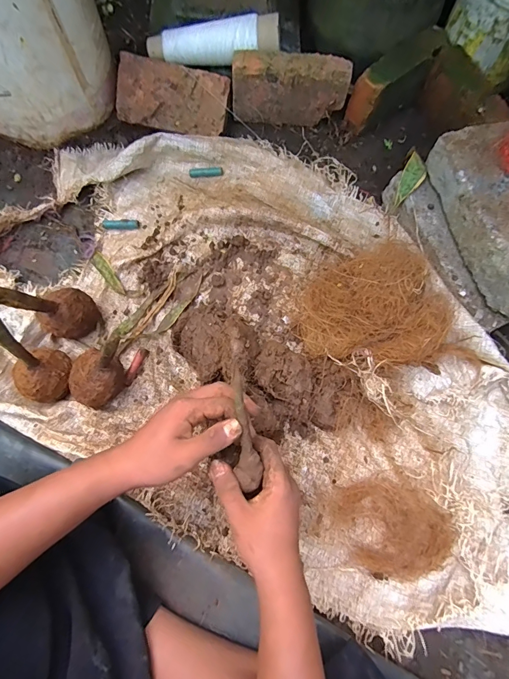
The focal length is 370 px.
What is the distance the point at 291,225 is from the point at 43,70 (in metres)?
0.438

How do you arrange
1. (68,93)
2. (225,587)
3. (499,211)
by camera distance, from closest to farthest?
(225,587) < (499,211) < (68,93)

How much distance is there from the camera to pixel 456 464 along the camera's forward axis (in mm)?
525

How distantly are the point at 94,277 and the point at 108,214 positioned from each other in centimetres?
11.4

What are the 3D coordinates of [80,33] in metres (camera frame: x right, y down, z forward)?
(-0.265, -0.467, 0.568)

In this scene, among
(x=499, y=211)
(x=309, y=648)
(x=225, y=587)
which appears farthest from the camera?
(x=499, y=211)

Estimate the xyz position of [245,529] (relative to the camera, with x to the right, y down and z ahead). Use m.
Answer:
(-0.009, 0.178, 0.347)

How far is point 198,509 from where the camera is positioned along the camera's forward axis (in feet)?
1.663

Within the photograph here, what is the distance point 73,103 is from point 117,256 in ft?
0.897

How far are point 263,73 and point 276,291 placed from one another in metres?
0.362

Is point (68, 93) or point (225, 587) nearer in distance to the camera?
point (225, 587)

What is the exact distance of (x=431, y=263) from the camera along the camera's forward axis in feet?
1.873

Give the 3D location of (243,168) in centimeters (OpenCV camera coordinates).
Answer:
(-2.0, -30.3, 65.8)

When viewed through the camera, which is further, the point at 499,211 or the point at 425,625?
the point at 499,211

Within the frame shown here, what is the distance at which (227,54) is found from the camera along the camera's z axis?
62.6 cm

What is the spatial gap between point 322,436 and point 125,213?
49.0 cm

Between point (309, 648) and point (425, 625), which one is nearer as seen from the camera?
point (309, 648)

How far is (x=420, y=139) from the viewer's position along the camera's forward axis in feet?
2.376

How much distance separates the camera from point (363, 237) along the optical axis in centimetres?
63.5

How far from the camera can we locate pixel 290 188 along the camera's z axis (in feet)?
2.130

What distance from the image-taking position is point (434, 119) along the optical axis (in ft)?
2.288

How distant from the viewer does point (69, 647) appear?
34.3 cm

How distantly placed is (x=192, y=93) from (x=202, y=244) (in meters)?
0.282
